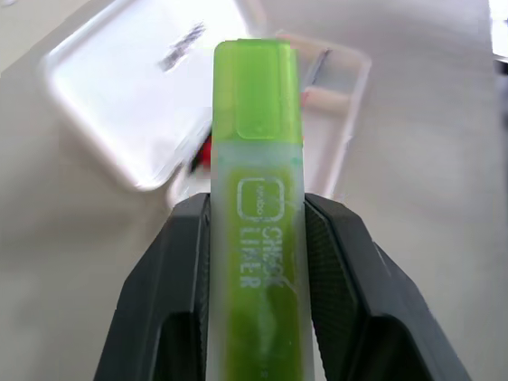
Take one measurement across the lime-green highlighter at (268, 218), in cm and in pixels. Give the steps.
Physical size ≈ 2.3 cm
Endpoints: (211, 218), (304, 218)
Apparent size = 304 - 211 = 93 px
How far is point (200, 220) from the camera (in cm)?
7.9
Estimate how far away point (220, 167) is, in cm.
9.1
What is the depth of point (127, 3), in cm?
18.5
